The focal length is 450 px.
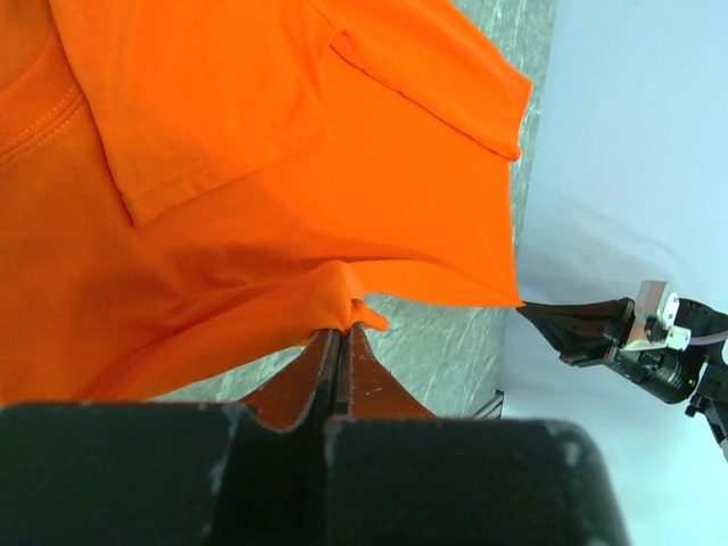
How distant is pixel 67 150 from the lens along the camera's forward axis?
199 mm

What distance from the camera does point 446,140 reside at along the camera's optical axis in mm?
467

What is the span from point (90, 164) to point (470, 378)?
0.590 m

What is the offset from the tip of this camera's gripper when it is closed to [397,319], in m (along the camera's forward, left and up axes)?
(0.320, -0.043, -0.028)

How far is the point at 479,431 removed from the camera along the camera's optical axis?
0.033m

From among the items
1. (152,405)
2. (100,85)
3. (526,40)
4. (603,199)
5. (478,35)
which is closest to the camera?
(152,405)

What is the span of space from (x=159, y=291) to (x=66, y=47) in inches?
4.90

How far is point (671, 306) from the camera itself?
44.8 centimetres

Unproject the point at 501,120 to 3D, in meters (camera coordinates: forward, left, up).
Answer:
(0.548, -0.171, 0.193)

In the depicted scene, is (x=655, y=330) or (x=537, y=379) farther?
(x=537, y=379)

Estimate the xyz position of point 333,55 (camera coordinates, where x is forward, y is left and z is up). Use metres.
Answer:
(0.321, 0.021, 0.160)

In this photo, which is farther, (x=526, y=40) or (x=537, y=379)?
(x=537, y=379)

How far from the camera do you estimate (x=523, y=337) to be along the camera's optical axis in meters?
0.773

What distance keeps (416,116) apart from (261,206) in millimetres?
199

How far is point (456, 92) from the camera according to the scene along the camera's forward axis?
1.496ft

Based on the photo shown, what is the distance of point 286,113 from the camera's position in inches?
11.51

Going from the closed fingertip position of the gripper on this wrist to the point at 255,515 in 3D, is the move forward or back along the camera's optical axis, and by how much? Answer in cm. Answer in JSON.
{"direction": "back", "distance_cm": 10.4}

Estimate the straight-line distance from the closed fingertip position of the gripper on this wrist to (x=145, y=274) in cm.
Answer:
14.8

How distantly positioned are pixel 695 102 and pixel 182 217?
68.9cm

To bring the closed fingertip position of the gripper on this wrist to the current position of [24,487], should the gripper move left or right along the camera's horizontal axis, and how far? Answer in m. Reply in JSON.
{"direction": "left", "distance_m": 0.017}

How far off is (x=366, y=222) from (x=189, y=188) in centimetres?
17.3

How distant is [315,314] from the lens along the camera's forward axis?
0.162 metres

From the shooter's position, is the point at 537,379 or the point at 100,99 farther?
the point at 537,379

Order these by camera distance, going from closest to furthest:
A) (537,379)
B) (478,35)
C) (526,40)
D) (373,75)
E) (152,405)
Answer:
(152,405), (373,75), (478,35), (526,40), (537,379)

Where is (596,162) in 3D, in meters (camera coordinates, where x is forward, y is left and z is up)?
(0.679, -0.360, 0.175)

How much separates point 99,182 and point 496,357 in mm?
676

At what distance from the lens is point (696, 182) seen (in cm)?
60.9
